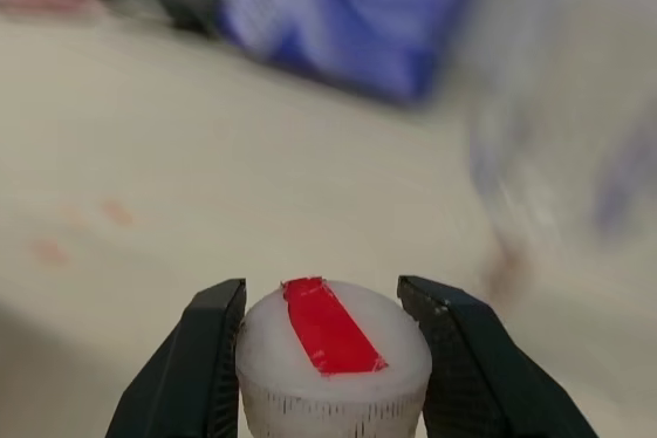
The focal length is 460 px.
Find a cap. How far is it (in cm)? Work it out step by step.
Pixel: (332, 369)
Edge pixels: (237, 353), (423, 397)
Size in the image = √((423 − 237)² + (397 − 353)²) = 191 px
Real size ≈ 3.2 cm
Depth = focal length × real size ÷ size in the image = 460 × 3.2 ÷ 191 = 7.7 cm
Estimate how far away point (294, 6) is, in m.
0.52
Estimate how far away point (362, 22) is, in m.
0.48
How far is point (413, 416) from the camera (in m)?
0.08
